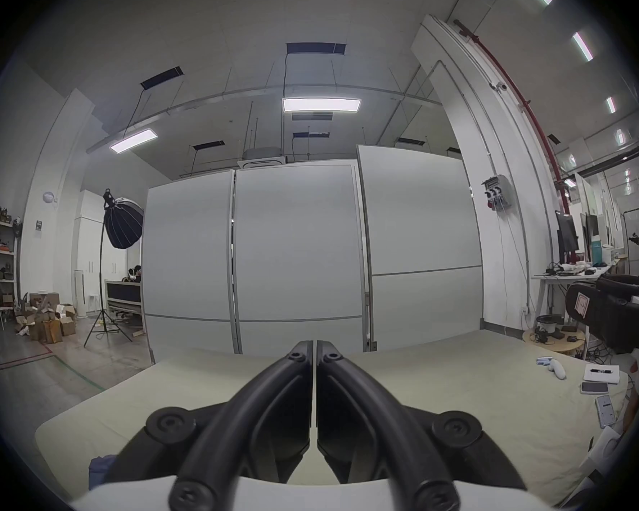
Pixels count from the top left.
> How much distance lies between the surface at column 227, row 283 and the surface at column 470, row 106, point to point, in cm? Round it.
366 cm
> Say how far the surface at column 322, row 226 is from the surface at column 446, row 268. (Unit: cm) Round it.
111 cm
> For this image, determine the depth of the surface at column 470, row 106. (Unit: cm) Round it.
183 cm
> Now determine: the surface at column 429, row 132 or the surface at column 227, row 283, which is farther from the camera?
the surface at column 429, row 132
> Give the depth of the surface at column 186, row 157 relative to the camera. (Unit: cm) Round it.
635 cm
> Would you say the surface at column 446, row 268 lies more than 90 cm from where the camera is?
yes
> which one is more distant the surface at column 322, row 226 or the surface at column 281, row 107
the surface at column 281, row 107
